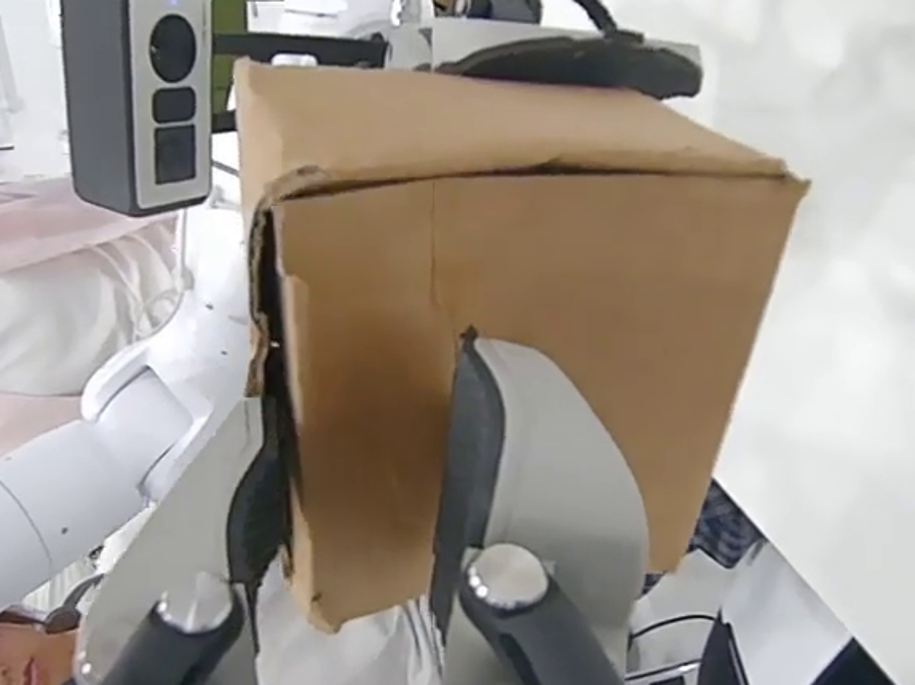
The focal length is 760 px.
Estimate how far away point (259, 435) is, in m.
0.119
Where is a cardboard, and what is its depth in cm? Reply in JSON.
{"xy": [417, 209], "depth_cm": 11.5}
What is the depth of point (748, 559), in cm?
81.5
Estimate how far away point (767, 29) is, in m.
0.331
